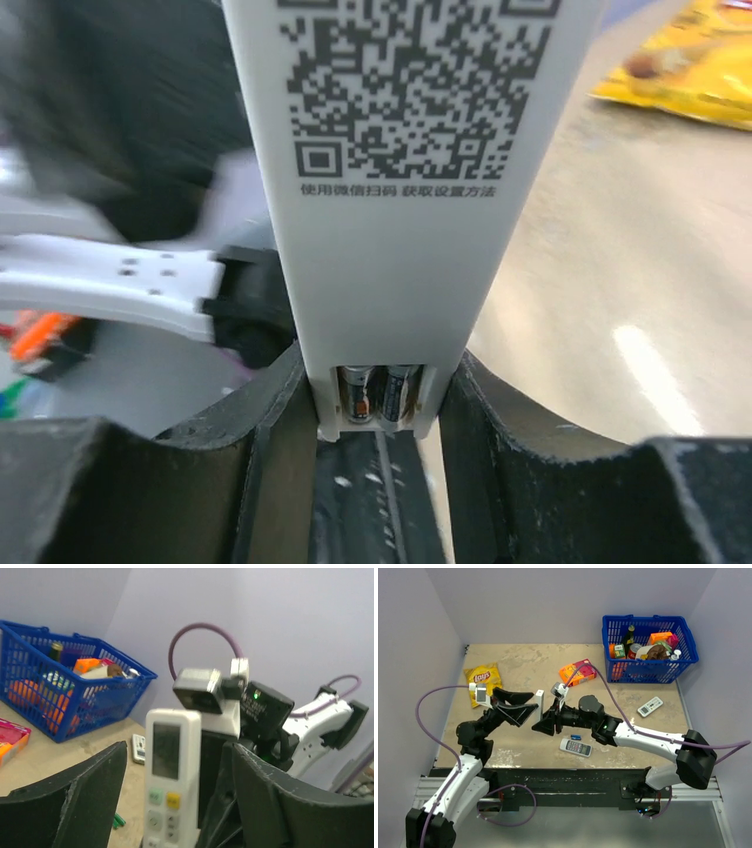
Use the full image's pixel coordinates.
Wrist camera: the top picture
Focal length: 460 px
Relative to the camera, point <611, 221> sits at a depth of 15.9 inches.
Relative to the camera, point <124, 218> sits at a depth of 9.4 inches.
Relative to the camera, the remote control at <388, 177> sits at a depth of 2.6 inches.
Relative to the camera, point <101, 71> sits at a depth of 4.6 inches.
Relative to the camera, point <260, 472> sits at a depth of 2.6 inches.
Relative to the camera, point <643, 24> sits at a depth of 20.0 inches.
